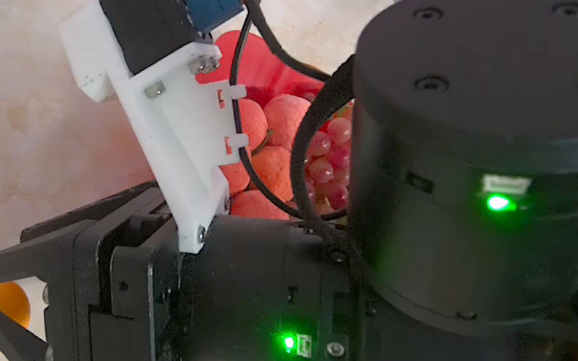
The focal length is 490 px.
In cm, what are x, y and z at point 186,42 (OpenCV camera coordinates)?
(-3.4, -4.3, 15.8)

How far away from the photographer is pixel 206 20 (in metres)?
0.166

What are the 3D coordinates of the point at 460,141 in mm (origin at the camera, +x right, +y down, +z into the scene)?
(30, -7, 103)

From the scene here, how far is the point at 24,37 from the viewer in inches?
11.76

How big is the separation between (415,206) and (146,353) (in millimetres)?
84

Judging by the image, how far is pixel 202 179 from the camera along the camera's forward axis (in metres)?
0.176

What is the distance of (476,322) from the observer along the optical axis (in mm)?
133

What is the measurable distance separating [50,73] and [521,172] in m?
0.291

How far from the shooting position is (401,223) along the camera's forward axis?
12.3 centimetres

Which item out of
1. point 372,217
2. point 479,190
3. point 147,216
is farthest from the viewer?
point 147,216

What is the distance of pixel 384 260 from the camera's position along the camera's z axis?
13.5 centimetres

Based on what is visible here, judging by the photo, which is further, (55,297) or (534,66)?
(55,297)

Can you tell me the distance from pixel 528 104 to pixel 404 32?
0.107 feet

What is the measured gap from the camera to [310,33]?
1.876 feet

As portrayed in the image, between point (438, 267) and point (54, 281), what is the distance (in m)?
0.112

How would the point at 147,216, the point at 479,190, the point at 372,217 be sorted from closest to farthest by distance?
the point at 479,190
the point at 372,217
the point at 147,216

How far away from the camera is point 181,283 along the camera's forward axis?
0.165m

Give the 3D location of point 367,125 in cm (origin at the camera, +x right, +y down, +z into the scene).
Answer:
(1.6, -1.2, 11.8)

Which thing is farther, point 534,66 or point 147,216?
point 147,216

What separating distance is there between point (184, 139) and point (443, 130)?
9.7cm

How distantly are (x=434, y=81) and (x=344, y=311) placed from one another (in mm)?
76

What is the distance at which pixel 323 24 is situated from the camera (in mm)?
602

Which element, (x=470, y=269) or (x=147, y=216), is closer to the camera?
(x=470, y=269)
